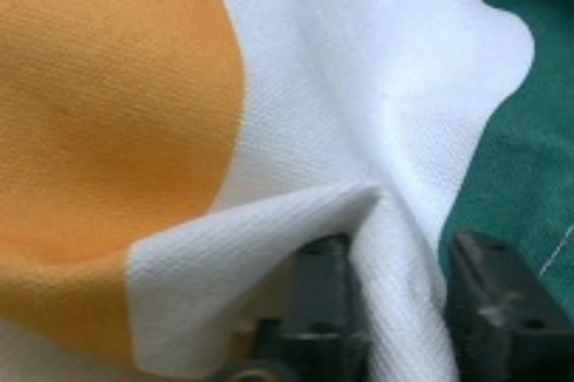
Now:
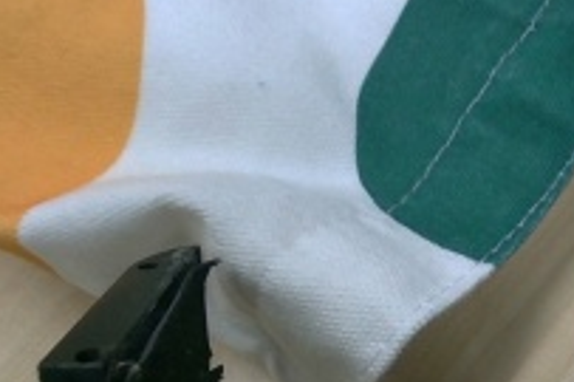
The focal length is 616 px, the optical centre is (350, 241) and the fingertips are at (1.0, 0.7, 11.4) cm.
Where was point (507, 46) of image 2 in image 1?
out of view
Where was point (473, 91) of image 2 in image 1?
[547, 252]
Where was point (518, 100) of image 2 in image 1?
out of view
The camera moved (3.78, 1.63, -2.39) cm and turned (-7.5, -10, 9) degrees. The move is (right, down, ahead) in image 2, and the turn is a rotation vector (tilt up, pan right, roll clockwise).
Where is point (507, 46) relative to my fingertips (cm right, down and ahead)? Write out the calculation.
In image 1: out of view, so can't triangulate
Estimated depth: about 16.4 cm
Right of the camera = (x - centre x) * depth / focal length = (507 - 350) * 16.4 / 616 = 4.2 cm
Down from the camera = (y - centre y) * depth / focal length = (46 - 241) * 16.4 / 616 = -5.2 cm
Offset = (right, down, depth) - fingertips = (4.2, -5.2, 16.4) - (1.0, 0.7, 11.4) = (3.2, -5.9, 5.0) cm
Would closing now pinch that exact spot? no
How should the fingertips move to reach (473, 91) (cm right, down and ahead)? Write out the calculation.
In image 1: (547, 252)
Lens distortion: small
Corrected for the turn = (547, 252) rotated by (7.5, 10, -9) degrees = (669, 126)
Disparity in x = 669 - 473 = 196 px
Pixels from centre = 669 - 350 = 319 px
Depth = (focal length * move right - pixels from centre * move ahead) / disparity = (616 * 3.78 - 319 * (-2.39)) / 196 = (2328.48 - (-762.41)) / 196 = 3090.89 / 196 = 15.8 cm
Right of the camera = (x - centre x) * depth / focal length = (473 - 350) * 15.8 / 616 = 3.2 cm
Down from the camera = (y - centre y) * depth / focal length = (91 - 241) * 15.8 / 616 = -3.8 cm
Offset = (right, down, depth) - fingertips = (3.2, -3.8, 15.8) - (1.0, 0.7, 11.4) = (2.2, -4.5, 4.4) cm
Would closing now pinch that exact spot? no
